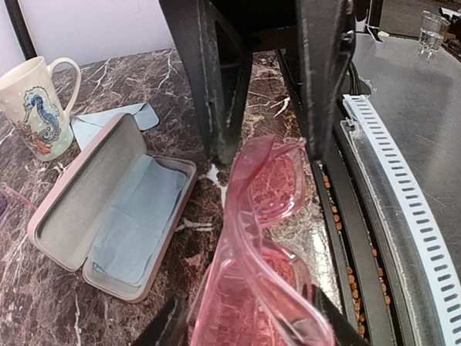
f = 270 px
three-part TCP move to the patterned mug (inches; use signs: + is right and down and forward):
-11.0, -2.0, 8.2
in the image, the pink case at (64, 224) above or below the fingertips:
above
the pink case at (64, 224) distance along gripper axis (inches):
3.4
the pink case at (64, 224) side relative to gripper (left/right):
left
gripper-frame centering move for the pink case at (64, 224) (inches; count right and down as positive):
-6.0, 1.5
